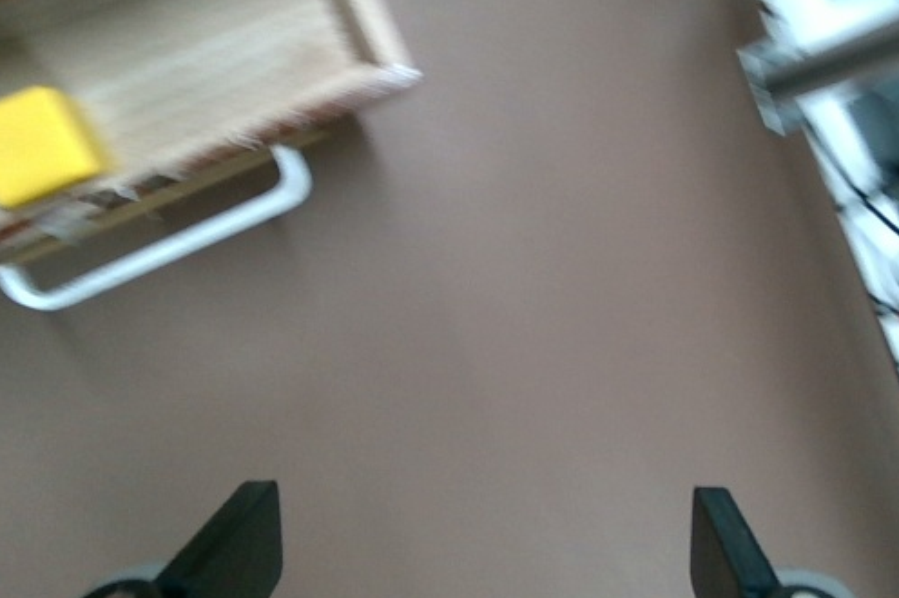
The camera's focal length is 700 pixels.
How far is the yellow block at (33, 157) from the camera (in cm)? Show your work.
True size: about 5.2 cm
Edge pixels: (7, 96), (49, 194)
Size in pixels = sqrt((49 - 7)^2 + (194 - 96)^2) = 107 px
Distance from the camera = focal length * true size / size in pixels = 700 * 5.2 / 107 = 34.0 cm
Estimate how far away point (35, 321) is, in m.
0.504
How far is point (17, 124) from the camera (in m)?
0.346
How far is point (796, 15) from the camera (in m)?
0.533
